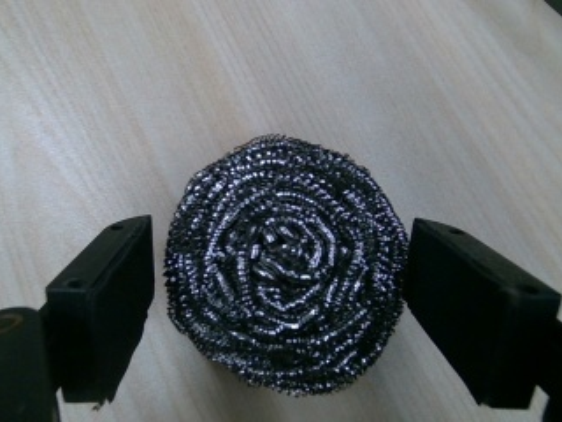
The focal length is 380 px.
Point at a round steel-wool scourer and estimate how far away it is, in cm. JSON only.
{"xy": [287, 250], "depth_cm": 8.8}
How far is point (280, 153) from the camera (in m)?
0.094
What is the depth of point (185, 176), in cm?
12.2
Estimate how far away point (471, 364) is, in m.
0.070
